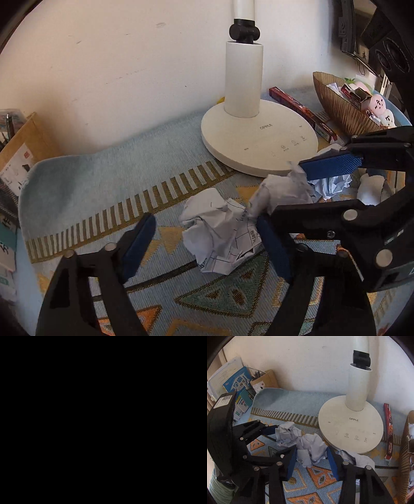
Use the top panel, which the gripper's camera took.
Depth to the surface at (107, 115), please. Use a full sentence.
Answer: From where the picture was taken, the surface at (107, 115) is about 17.8cm away.
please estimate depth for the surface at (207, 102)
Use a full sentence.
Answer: The surface at (207, 102) has a depth from the camera of 24.3cm.
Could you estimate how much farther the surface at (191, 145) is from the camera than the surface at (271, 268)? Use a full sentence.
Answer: From the camera, the surface at (191, 145) is more distant than the surface at (271, 268) by 9.2cm.
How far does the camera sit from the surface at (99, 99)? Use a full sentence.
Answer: The range from the camera to the surface at (99, 99) is 15.7cm.
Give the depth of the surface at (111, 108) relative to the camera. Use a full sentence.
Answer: The distance from the camera to the surface at (111, 108) is 17.5cm.
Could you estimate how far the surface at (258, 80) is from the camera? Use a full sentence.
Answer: The camera depth at the surface at (258, 80) is 16.2cm.
